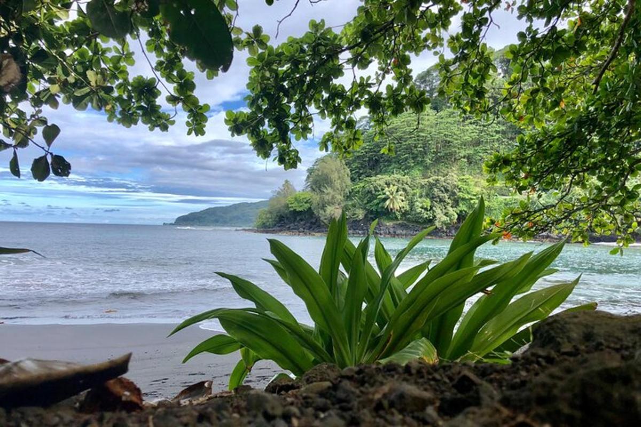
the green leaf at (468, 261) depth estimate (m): 1.35
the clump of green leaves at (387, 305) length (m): 1.20
